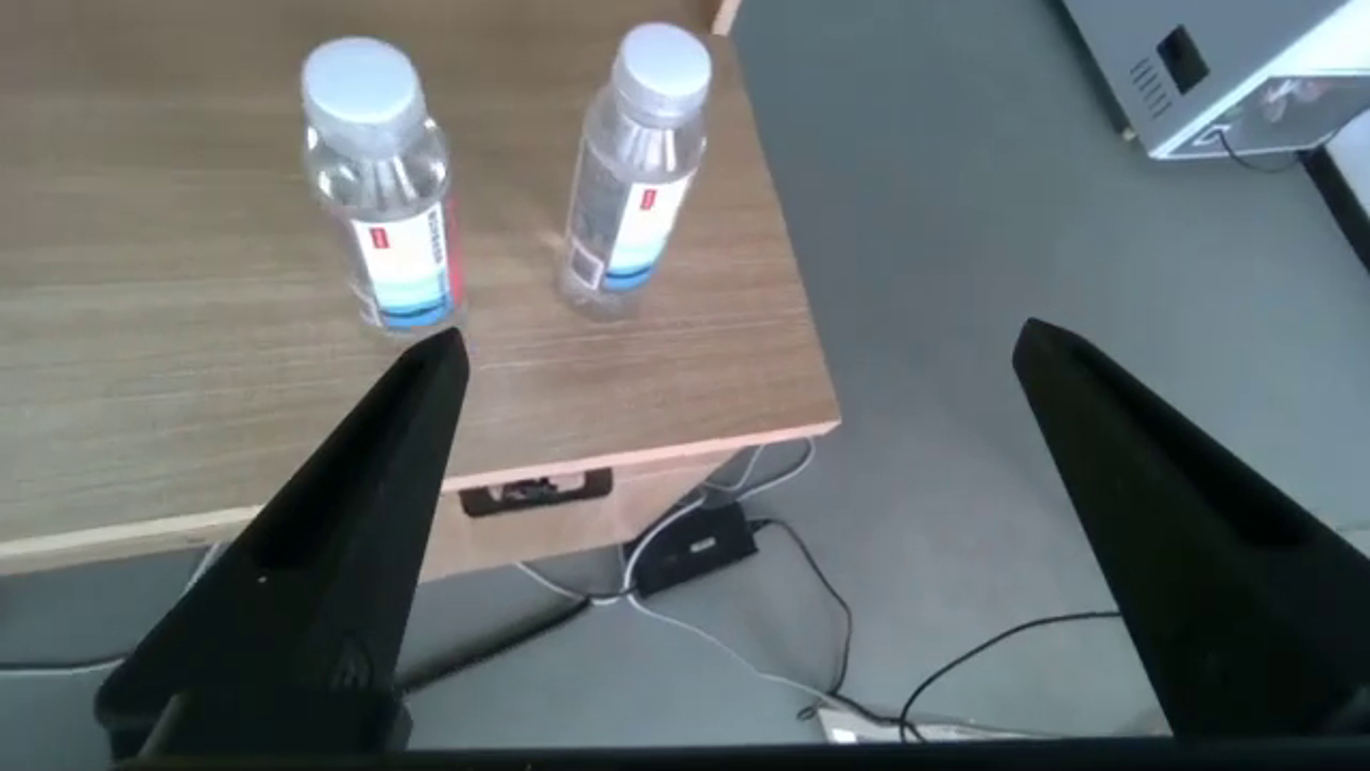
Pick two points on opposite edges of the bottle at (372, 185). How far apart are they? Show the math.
Actual size ~ 5.1 cm
Opposite edges: (318, 195), (451, 172)
Size in the image = sqrt((451 - 318)**2 + (195 - 172)**2) = 135 px
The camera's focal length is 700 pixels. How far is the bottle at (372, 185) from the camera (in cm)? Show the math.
Distance from the camera = focal length * actual size / size in the image = 700 * 5.1 / 135 = 26.4 cm
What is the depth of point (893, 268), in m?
1.481
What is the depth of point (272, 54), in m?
0.448
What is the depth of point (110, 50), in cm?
41.6
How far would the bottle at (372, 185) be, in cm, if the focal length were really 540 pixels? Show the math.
Distance from the camera = focal length * actual size / size in the image = 540 * 5.1 / 135 = 20.4 cm
